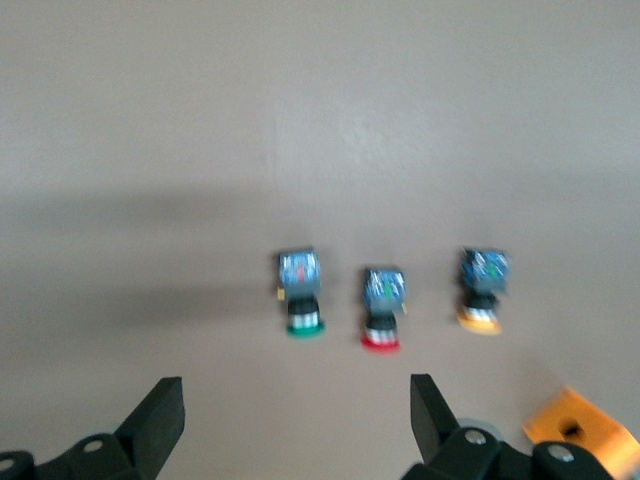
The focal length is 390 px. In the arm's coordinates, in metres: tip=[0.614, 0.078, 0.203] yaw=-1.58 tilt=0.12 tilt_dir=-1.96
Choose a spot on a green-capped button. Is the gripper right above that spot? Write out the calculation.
Green-capped button: pixel (302, 292)
Spot straight below the gripper: (284, 279)
Gap right in the picture ≈ 0.015 m
Gap up in the picture ≈ -0.013 m
Picture right, in the arm's axes = (cos(yaw), sin(yaw)) = (cos(-1.58), sin(-1.58)) = (-0.009, -1.000)
Picture up, in the arm's axes = (-sin(yaw), cos(yaw)) = (1.000, -0.009)
Move = gap right × picture right + gap up × picture up = 0.015 × (-0.009, -1.000) + (-0.013) × (1.000, -0.009) = (-0.013, -0.015) m
New position = tip + move = (0.614, 0.078) + (-0.013, -0.015) = (0.601, 0.063) m
Length of the move = √((-0.013)² + (-0.015)²) = 0.01985 m
Lined up (within 0.02 m)? 0.01985 < 0.02, so yes
